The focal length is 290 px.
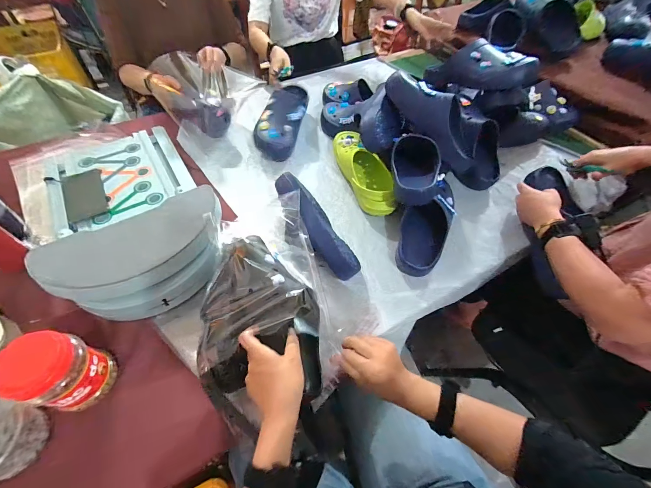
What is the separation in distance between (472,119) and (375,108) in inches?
9.20

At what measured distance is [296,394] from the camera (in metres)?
0.379

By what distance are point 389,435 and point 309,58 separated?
4.226ft

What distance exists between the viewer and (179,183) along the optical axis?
2.218ft

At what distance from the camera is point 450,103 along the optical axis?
2.147 feet

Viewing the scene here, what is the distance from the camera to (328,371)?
20.76 inches

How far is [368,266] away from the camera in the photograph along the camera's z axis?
62.9 cm

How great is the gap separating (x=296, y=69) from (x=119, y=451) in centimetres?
130.0

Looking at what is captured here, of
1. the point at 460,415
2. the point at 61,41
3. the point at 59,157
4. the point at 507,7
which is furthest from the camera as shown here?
the point at 61,41

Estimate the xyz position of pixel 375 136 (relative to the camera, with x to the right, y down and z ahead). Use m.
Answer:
(0.112, -0.241, 0.656)

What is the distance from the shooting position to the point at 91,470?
1.596 ft

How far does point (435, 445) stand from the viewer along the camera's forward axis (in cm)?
50.8

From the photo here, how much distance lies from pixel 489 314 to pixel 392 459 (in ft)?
1.807

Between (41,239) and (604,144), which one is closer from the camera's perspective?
(41,239)

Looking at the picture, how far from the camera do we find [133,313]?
0.543m

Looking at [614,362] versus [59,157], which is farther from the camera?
[59,157]

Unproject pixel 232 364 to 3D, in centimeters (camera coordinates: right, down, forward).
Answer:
(-13.5, 17.5, 42.4)

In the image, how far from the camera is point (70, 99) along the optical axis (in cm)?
118.9

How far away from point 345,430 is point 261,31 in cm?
117.1

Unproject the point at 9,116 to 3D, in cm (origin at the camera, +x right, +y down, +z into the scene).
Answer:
(-107.0, -43.2, 98.8)

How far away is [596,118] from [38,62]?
249.0 cm

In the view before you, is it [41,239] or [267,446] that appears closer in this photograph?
[267,446]

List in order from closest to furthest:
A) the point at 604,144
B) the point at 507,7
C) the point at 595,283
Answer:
the point at 595,283
the point at 604,144
the point at 507,7
